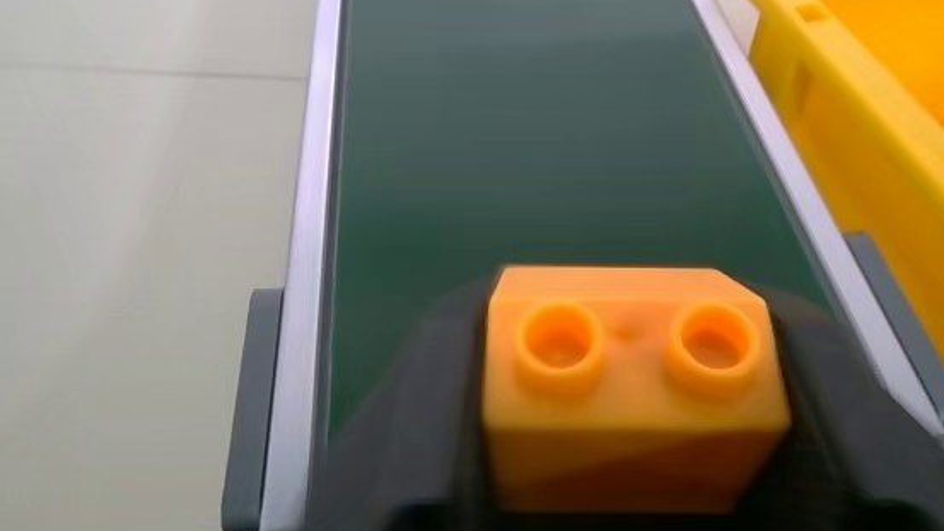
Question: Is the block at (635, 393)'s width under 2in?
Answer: Yes.

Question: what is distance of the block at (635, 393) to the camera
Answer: Approximately 2.6in.

